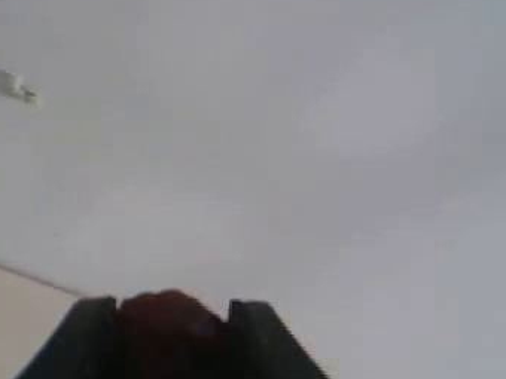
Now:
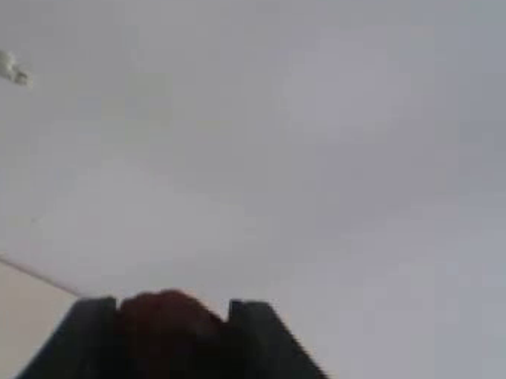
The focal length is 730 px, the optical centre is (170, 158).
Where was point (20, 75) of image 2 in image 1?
[28, 94]
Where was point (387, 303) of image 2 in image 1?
[418, 293]
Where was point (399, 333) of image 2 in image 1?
[433, 323]
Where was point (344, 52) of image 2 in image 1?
[347, 45]
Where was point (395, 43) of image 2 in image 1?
[398, 32]
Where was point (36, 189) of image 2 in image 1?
[53, 205]
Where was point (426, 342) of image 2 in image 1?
[462, 330]
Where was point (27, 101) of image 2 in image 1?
[36, 119]
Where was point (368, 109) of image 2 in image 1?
[377, 99]
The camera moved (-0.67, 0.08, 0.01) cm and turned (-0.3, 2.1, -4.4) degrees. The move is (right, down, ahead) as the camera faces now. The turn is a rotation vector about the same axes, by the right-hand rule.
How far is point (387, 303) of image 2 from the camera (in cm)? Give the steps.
Match in image 1: (418, 293)
Lens distortion: small
Corrected for the turn = (418, 293) rotated by (0.3, -2.1, 4.4) degrees = (378, 305)
Parallax in x = 378 - 387 = -9 px, too small to triangulate
Estimated depth ≈ 49.1 cm
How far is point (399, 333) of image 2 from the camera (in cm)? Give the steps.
Match in image 1: (433, 323)
Lens distortion: small
Corrected for the turn = (433, 323) rotated by (0.3, -2.1, 4.4) degrees = (390, 335)
Parallax in x = 390 - 399 = -9 px, too small to triangulate
Estimated depth ≈ 53.3 cm
